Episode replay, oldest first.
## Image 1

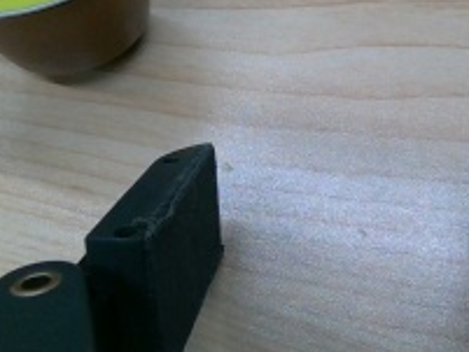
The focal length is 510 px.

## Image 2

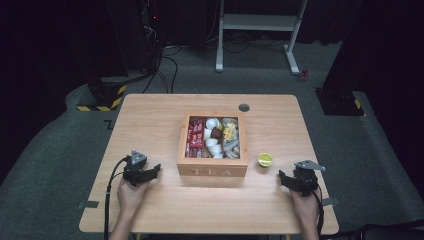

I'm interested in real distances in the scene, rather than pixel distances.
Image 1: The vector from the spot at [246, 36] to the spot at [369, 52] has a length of 0.033 m.
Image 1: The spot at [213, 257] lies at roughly 0.097 m from the camera.
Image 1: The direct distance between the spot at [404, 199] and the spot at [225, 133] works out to 0.045 m.
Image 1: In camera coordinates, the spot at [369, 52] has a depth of 0.127 m.
